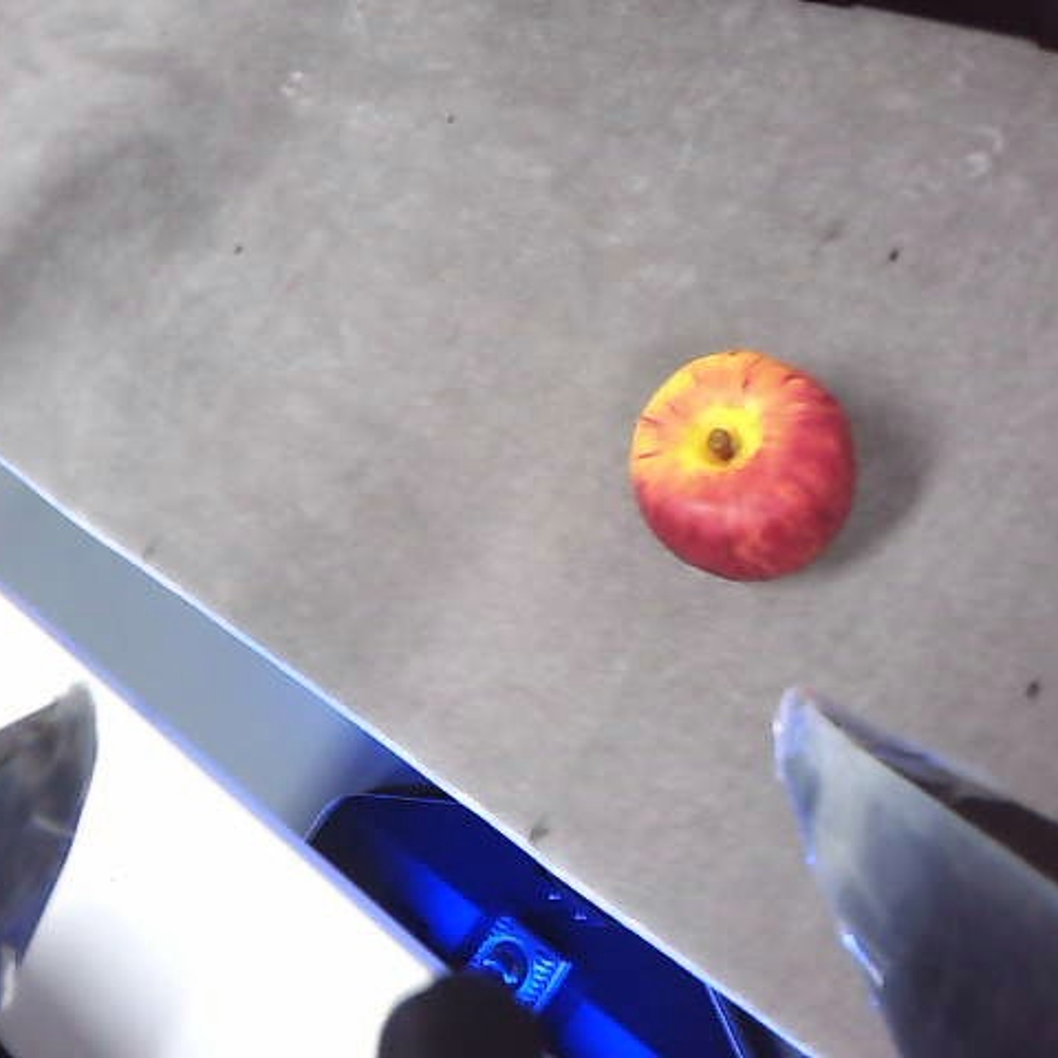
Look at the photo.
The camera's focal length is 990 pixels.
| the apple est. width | 67 millimeters. |
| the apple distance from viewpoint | 303 millimeters. |
